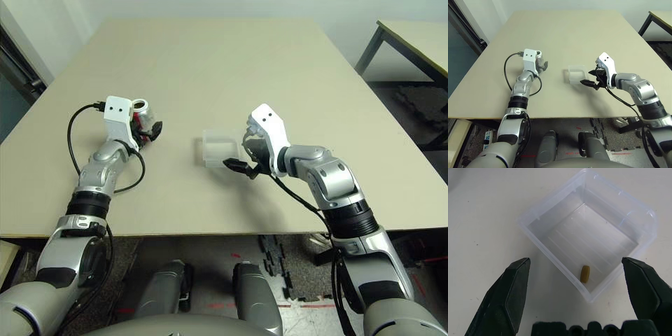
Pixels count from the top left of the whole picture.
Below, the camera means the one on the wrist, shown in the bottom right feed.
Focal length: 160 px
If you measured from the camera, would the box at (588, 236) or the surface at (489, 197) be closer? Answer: The box at (588, 236)
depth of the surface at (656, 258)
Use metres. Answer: 0.17 metres
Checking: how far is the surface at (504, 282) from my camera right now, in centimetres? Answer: 9 centimetres
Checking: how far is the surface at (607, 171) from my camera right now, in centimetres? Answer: 24 centimetres
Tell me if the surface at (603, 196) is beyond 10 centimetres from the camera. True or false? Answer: True
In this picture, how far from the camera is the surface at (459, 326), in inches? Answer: 7 inches
